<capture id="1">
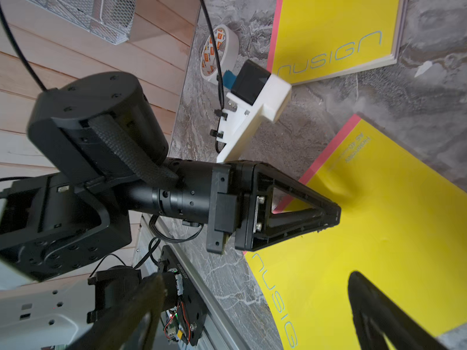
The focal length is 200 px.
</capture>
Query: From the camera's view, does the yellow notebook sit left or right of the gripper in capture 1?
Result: right
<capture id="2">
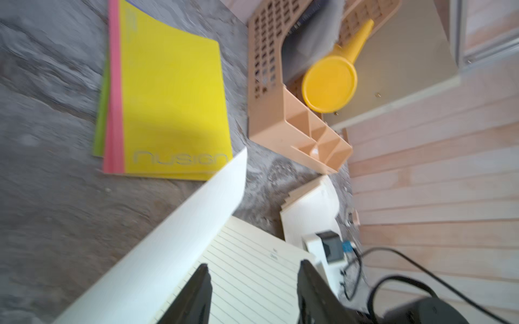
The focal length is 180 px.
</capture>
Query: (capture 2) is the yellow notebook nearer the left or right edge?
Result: left
